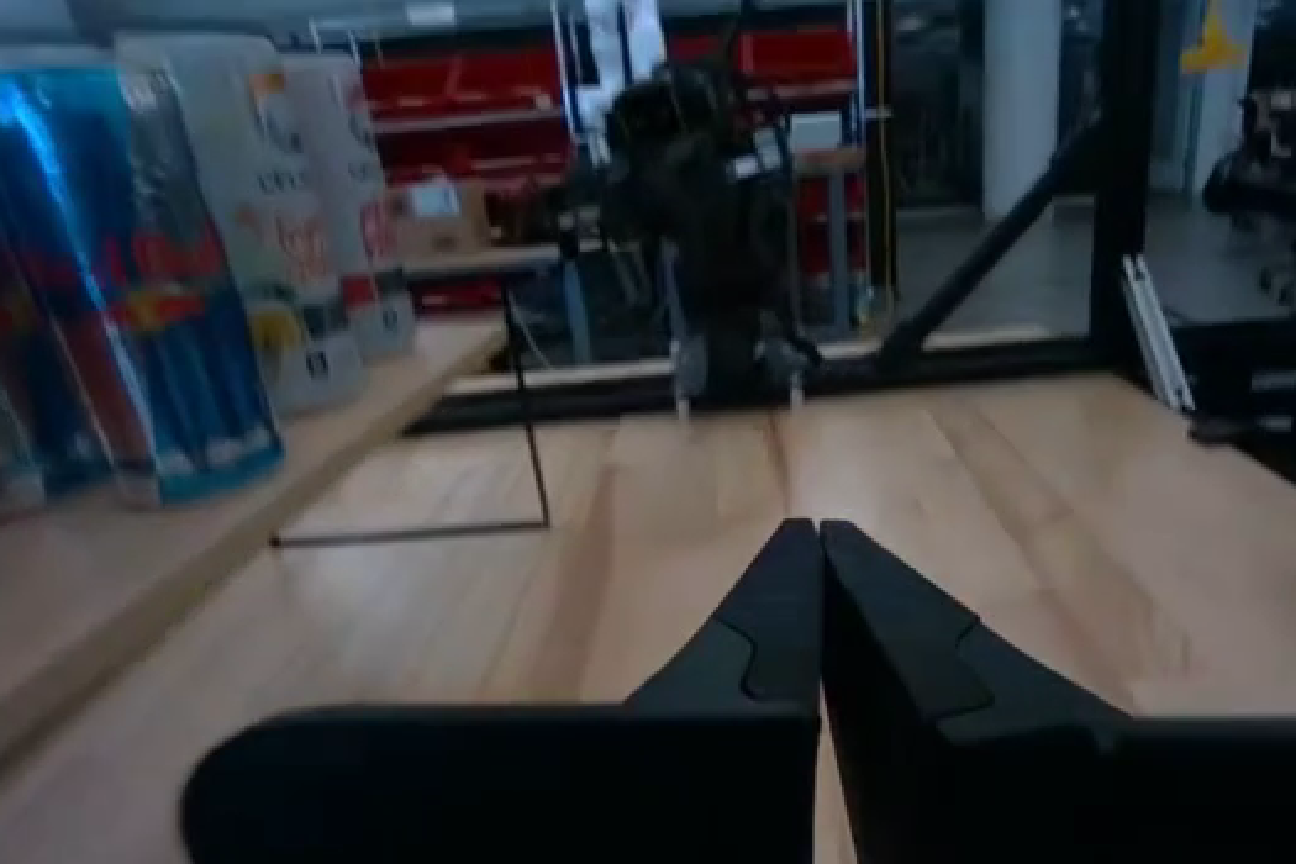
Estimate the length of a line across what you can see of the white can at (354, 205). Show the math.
Real span ≈ 14.9 cm
Edge pixels: (317, 55), (392, 354)
Span in the image = √((392 - 317)² + (354 - 55)²) = 308 px
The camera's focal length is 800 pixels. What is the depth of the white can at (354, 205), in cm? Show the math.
Distance from the camera = focal length × real span / span in the image = 800 × 14.9 / 308 = 38.7 cm
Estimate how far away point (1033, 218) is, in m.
0.719
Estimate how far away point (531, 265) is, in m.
2.784
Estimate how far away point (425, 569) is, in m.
0.514
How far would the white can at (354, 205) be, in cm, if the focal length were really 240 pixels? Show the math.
Distance from the camera = focal length × real span / span in the image = 240 × 14.9 / 308 = 11.6 cm
